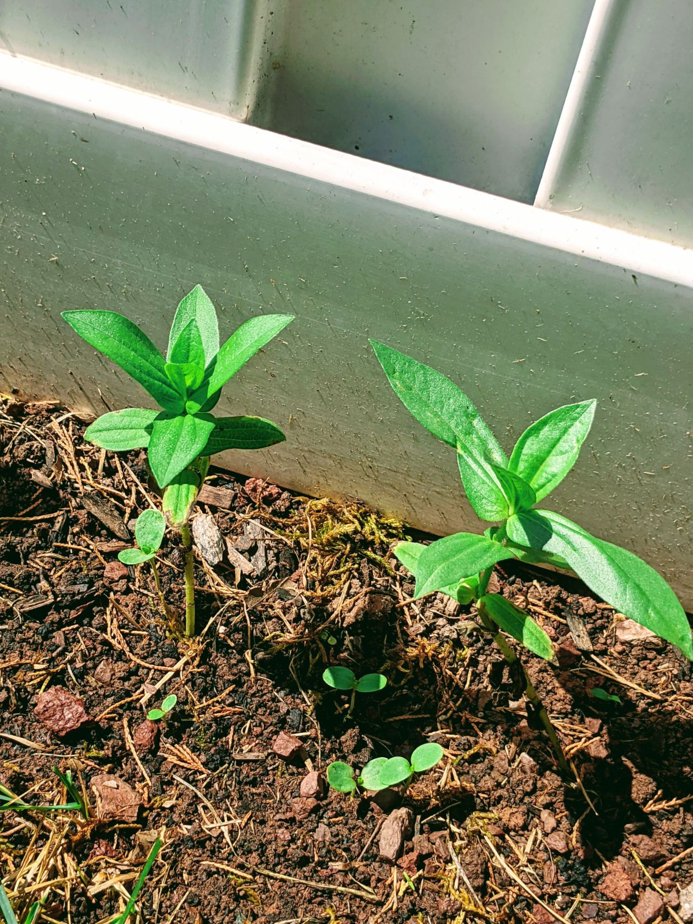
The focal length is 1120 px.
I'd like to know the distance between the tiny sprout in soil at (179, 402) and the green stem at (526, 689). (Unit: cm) 16.0
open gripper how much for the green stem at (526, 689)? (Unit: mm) 4
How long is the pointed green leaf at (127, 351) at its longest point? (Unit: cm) 4.8
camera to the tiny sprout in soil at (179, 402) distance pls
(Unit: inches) 14.3
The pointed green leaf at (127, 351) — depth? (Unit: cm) 35.6
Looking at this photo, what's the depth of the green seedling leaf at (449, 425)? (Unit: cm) 35.6
